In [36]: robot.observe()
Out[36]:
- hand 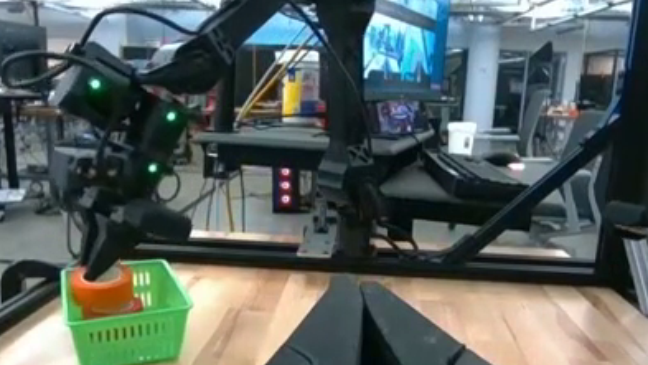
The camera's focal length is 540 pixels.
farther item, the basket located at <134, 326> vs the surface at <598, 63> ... surface at <598, 63>
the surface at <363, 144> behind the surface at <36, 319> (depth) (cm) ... 19
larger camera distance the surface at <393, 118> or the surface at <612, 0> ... surface at <612, 0>
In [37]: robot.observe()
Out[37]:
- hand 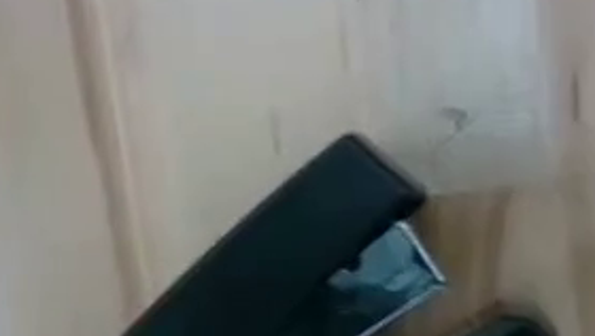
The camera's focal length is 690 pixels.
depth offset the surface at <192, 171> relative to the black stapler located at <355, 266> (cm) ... 4
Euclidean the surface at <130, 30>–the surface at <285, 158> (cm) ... 5
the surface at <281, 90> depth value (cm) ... 18
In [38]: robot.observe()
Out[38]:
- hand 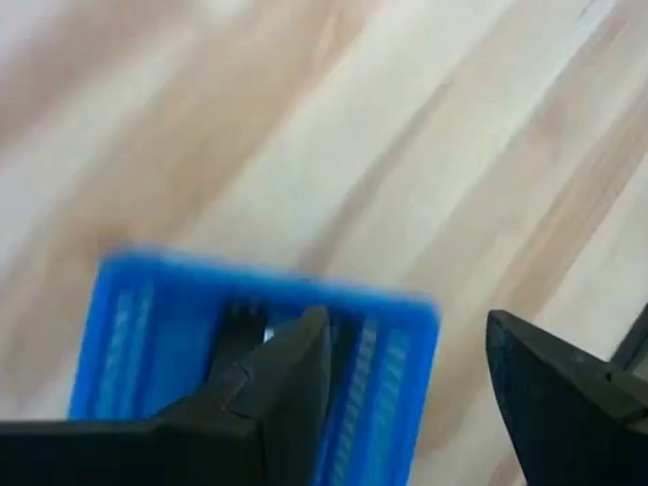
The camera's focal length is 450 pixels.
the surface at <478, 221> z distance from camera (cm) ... 25
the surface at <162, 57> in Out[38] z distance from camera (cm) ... 20
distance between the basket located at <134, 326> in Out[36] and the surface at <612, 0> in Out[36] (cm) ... 459
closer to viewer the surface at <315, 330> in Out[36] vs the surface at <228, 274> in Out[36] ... surface at <315, 330> in Out[36]
